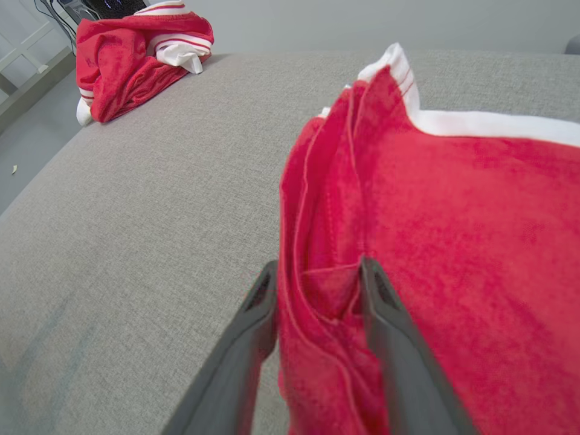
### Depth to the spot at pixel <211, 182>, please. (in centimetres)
23.8cm.

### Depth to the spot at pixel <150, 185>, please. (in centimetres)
26.4cm.

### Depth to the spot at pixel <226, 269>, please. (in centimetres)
18.5cm.

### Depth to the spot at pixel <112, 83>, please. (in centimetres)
36.8cm.

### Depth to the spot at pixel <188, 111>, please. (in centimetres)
33.0cm.

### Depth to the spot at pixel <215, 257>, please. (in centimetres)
19.3cm.

